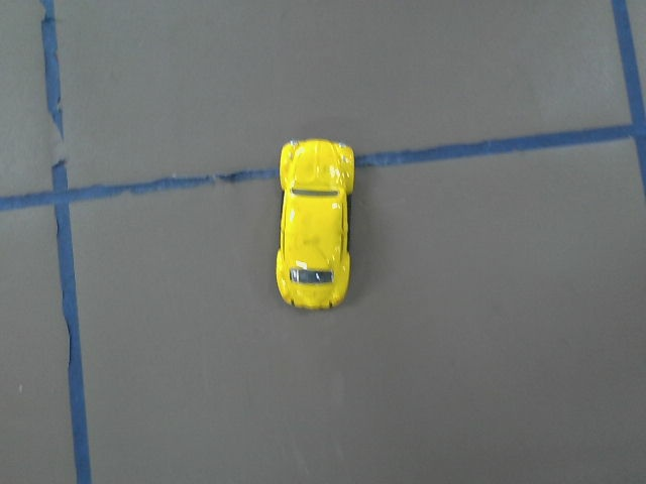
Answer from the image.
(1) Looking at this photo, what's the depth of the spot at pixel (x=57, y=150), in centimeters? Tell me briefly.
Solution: From the lens, the spot at pixel (x=57, y=150) is about 33 centimeters away.
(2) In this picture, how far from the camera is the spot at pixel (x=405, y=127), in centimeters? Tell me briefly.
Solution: The camera sees the spot at pixel (x=405, y=127) at a depth of 32 centimeters.
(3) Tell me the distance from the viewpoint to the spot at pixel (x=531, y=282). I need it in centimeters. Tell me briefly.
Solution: The distance between the lens and the spot at pixel (x=531, y=282) is 31 centimeters.
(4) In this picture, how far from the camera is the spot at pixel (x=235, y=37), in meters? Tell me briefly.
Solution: Looking through the camera, the spot at pixel (x=235, y=37) is about 0.33 meters away.
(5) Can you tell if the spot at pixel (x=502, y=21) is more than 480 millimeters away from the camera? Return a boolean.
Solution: false
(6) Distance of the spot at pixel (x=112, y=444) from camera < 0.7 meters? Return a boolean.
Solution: true
